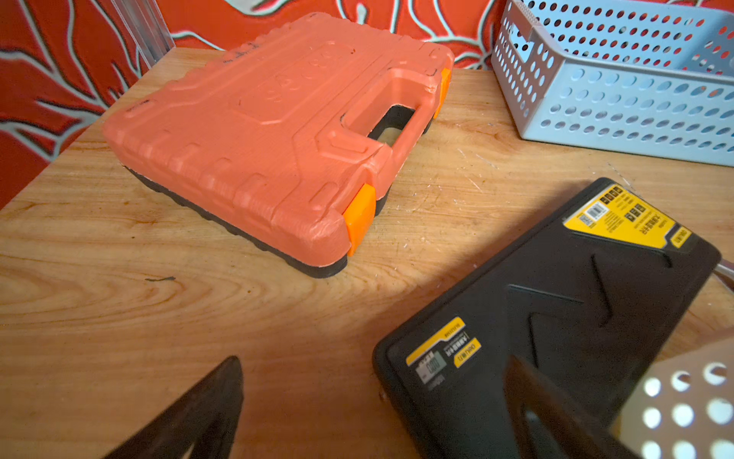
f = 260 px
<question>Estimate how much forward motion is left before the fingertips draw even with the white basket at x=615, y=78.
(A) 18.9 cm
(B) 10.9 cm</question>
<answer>(A) 18.9 cm</answer>
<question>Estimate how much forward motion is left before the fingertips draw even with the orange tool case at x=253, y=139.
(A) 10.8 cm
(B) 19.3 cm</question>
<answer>(A) 10.8 cm</answer>
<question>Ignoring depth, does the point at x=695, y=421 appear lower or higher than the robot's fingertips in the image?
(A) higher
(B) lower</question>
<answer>(B) lower</answer>
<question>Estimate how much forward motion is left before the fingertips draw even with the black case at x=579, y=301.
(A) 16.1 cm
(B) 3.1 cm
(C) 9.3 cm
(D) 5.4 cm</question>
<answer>(D) 5.4 cm</answer>
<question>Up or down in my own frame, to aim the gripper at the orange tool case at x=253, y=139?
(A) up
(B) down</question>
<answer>(A) up</answer>
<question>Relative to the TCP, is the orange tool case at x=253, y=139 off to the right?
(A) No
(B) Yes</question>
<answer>(A) No</answer>
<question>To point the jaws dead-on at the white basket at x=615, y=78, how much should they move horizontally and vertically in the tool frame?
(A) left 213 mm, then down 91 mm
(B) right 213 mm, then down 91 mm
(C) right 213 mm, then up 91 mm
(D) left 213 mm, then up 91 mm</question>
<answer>(C) right 213 mm, then up 91 mm</answer>
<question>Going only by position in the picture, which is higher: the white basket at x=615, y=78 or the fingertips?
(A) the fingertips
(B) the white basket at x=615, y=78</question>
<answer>(B) the white basket at x=615, y=78</answer>
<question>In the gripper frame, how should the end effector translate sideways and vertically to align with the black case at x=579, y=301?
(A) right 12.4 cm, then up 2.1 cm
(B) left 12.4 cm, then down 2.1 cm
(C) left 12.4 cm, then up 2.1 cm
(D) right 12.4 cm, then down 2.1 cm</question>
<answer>(D) right 12.4 cm, then down 2.1 cm</answer>
